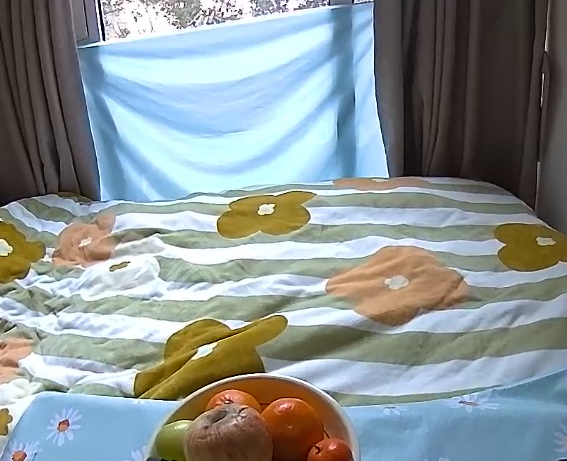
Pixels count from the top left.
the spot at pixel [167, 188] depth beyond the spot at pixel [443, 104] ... 0.36 metres
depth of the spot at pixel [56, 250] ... 1.25 metres
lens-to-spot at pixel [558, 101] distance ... 1.12 metres
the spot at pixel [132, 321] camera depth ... 0.91 metres
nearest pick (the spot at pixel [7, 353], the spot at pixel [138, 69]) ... the spot at pixel [7, 353]
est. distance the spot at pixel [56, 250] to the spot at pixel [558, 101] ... 1.63 metres
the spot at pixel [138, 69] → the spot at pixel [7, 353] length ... 1.08 metres
